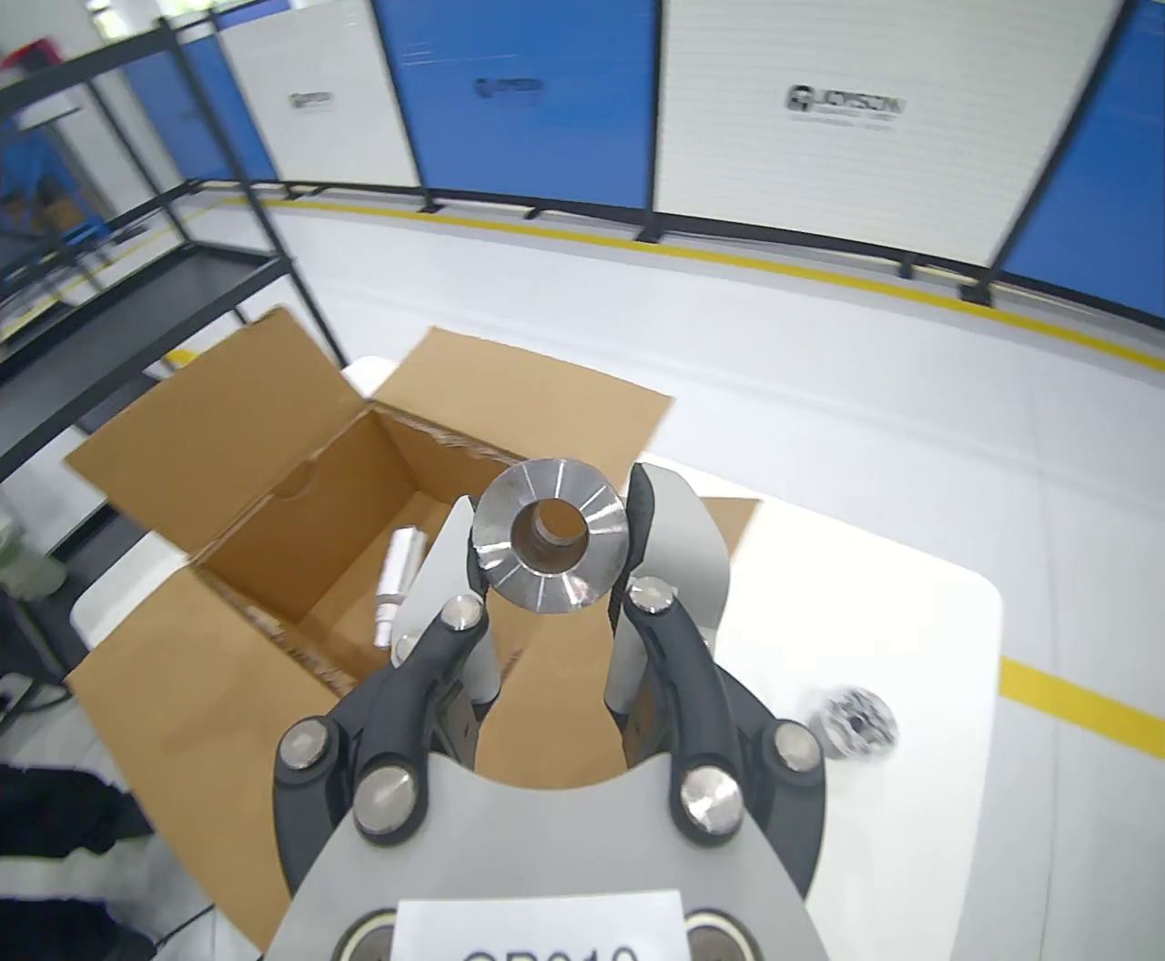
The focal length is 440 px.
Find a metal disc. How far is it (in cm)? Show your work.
Location: (543, 571)
Opposite edges: (471, 536), (628, 536)
Size in the image = 628 - 471 = 157 px
True size ≈ 3.7 cm
Distance from the camera = focal length · true size / size in the image = 440 · 3.7 / 157 = 10.4 cm
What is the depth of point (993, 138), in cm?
143.5
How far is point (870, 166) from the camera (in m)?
1.688
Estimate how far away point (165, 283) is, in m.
0.713
